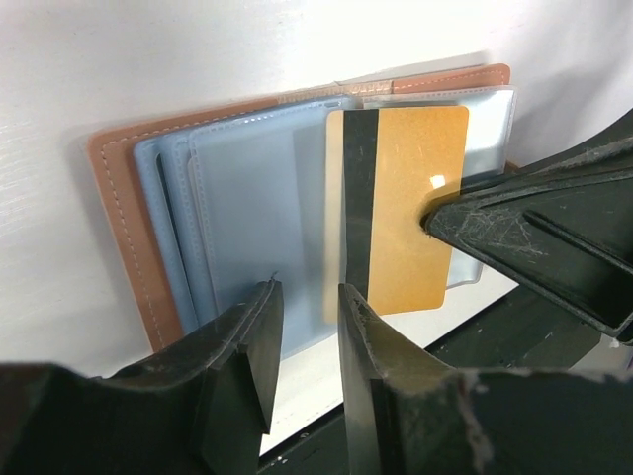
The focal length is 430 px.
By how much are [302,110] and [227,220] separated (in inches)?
1.71

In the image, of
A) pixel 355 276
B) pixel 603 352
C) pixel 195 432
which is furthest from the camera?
pixel 603 352

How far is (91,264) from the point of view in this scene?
0.128m

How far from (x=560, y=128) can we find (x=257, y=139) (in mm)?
177

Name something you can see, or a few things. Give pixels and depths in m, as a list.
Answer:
- gold-tan credit card (410, 198): 0.162 m

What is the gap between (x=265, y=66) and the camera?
13.2 centimetres

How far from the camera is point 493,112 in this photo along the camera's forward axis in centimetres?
16.6

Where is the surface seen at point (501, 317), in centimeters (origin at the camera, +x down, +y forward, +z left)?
(5.2, 27.6, -12.1)

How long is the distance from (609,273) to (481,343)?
0.427 feet

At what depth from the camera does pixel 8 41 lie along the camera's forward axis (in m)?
0.098

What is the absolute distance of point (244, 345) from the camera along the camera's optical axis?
0.088 meters

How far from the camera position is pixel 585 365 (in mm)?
402

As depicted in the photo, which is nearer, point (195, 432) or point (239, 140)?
point (195, 432)

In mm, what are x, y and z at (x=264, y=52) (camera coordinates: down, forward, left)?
(-56, 130, 16)

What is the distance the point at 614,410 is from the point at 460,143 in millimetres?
138

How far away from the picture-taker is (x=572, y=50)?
20.8cm

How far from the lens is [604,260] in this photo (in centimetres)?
15.3

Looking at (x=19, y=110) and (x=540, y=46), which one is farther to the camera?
(x=540, y=46)
